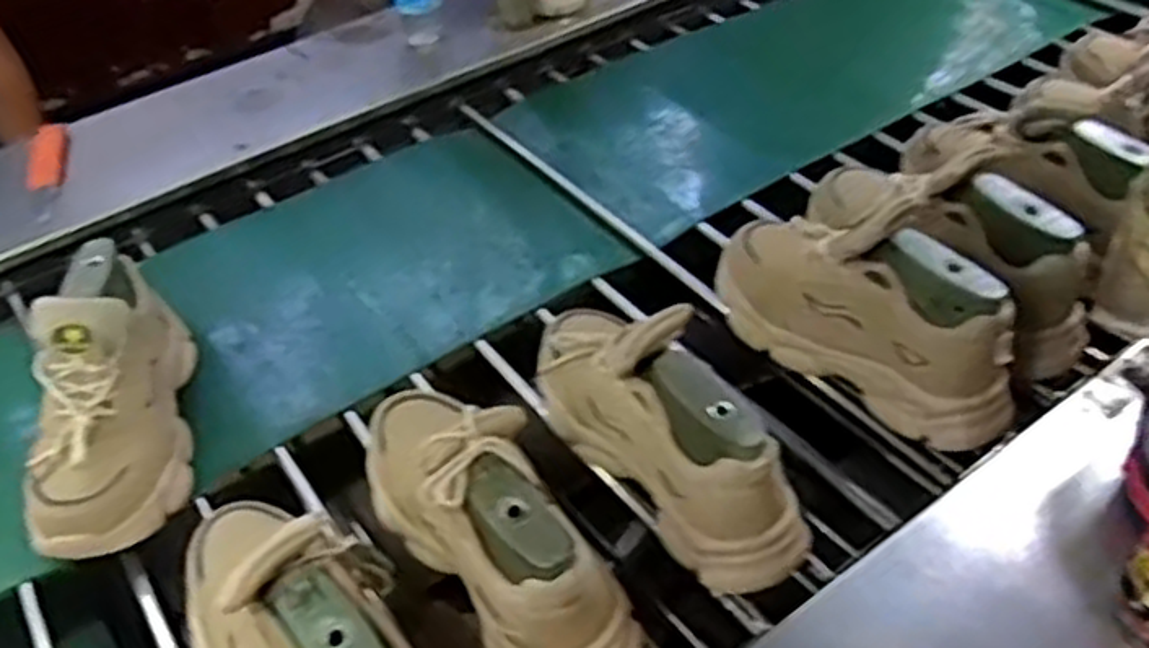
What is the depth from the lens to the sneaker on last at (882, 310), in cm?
86.0
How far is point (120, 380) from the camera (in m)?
0.782
